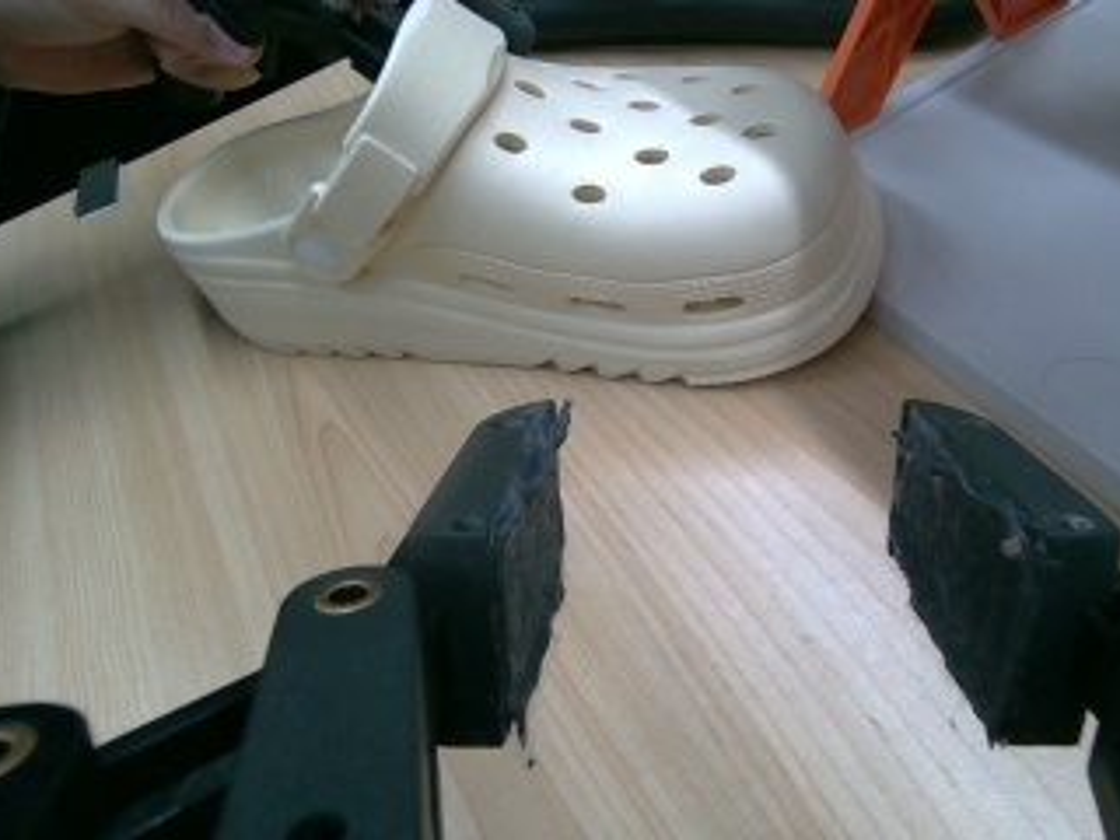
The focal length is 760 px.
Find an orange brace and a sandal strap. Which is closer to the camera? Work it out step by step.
Orange brace: at (883, 50), depth ≈ 27.7 cm
Sandal strap: at (442, 64), depth ≈ 21.3 cm
Comparison: 21.3 < 27.7
Closer: sandal strap
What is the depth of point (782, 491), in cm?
22.0
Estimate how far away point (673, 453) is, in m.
0.23
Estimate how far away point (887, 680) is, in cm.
18.4
